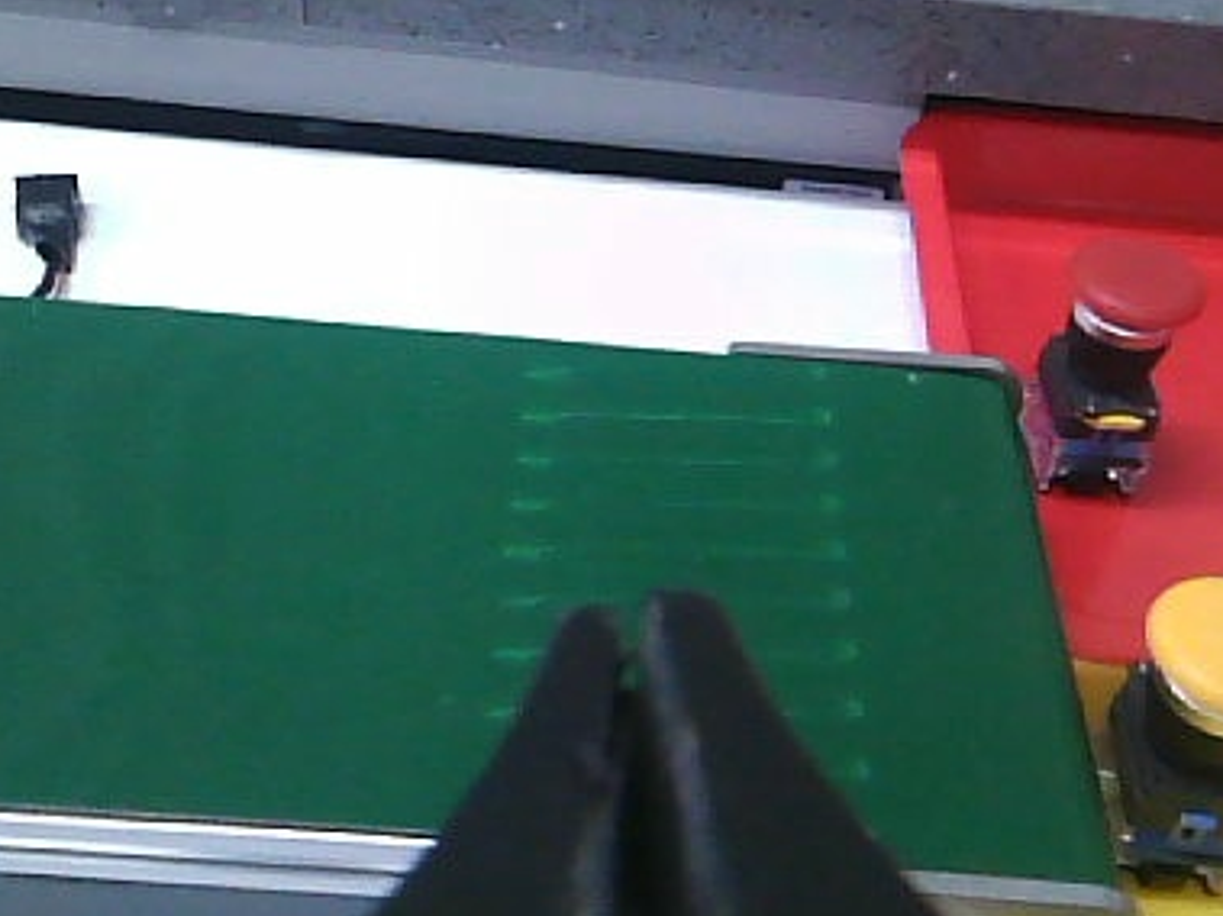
Operator: From where this photo was taken, how far away is the red button at (1137,282)?
Robot: 44.8 centimeters
Operator: Please work out how wide the red button at (1137,282) is.
Robot: 3.6 centimeters
